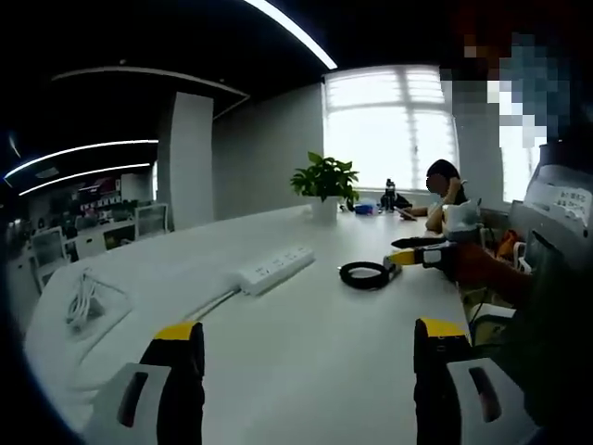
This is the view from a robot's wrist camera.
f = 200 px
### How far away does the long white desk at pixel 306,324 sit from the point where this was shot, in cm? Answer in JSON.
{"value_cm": 24.1}

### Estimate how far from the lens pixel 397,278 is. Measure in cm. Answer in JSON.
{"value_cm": 35.7}

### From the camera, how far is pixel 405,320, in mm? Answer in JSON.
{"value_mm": 234}

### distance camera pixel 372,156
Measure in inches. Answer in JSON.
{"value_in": 86.9}

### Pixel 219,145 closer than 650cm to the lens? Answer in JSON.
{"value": true}

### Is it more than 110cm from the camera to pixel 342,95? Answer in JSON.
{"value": true}

